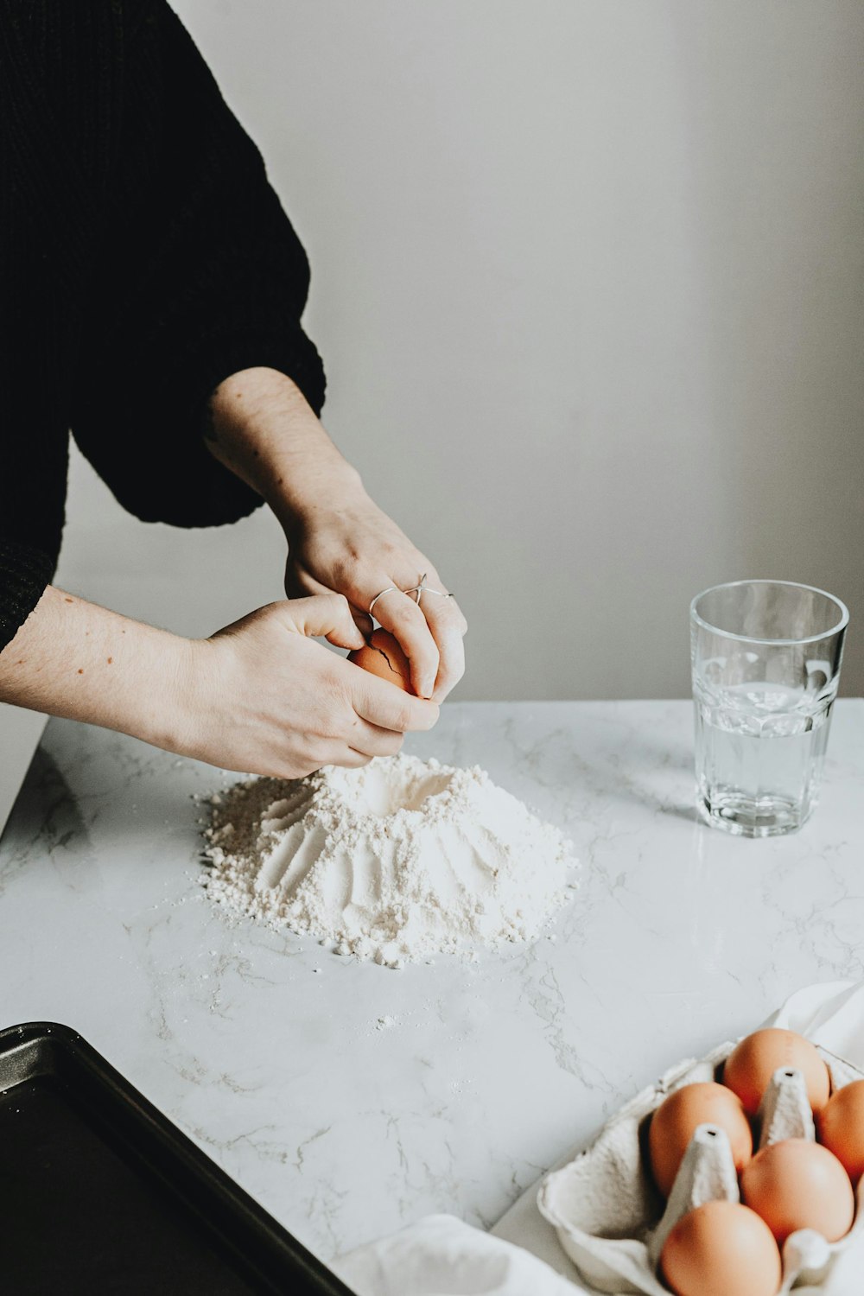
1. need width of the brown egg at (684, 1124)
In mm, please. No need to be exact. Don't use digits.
Forty-three millimetres.
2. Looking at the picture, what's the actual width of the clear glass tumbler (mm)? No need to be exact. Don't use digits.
Seventy-eight millimetres.
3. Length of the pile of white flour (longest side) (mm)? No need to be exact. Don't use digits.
One hundred ninety-five millimetres.
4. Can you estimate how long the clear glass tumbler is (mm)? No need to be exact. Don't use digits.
One hundred forty-five millimetres.
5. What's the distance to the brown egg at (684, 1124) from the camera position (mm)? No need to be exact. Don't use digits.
Seven hundred fifty-seven millimetres.
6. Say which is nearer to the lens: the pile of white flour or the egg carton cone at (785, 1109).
The egg carton cone.
